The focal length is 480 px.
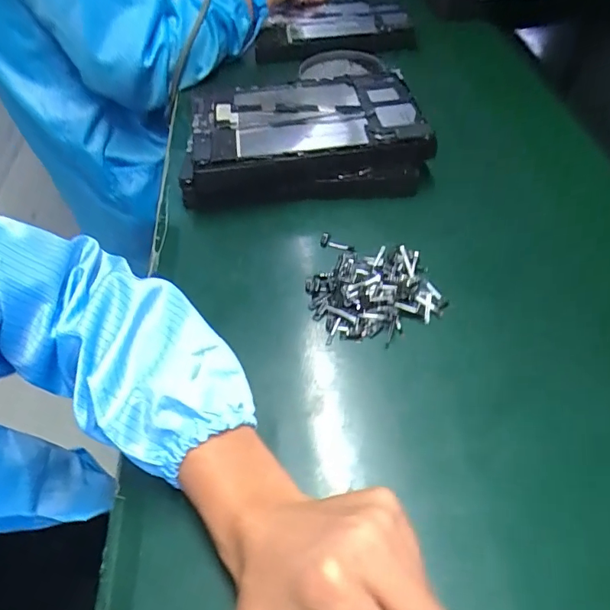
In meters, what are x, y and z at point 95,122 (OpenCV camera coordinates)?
(-0.308, -0.269, 0.706)

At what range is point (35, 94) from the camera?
688mm

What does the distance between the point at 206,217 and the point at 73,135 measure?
361 mm

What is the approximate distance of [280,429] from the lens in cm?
33.7

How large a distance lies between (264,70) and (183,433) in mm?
644

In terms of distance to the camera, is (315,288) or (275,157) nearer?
(315,288)

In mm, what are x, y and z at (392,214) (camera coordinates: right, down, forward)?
(93, -96, 508)

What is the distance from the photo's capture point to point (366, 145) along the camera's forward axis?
1.536 feet

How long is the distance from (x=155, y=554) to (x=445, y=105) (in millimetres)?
770

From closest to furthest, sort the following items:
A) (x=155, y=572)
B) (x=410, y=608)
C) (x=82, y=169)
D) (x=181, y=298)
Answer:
(x=410, y=608), (x=155, y=572), (x=181, y=298), (x=82, y=169)

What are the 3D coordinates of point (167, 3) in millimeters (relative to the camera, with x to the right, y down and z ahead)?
(-185, -406, 644)

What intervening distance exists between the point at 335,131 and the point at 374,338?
232 mm

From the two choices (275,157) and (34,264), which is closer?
(34,264)

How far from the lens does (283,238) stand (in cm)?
47.0

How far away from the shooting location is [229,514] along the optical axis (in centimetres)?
26.4

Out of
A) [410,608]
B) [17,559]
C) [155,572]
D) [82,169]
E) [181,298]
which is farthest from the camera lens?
[82,169]

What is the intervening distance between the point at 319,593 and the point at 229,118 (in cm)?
45.5

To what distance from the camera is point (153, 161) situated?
0.77m

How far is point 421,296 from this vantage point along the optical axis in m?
0.41

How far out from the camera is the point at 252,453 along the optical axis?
0.29m

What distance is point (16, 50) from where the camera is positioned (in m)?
0.65

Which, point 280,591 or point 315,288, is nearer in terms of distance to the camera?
point 280,591

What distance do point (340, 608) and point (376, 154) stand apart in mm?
392
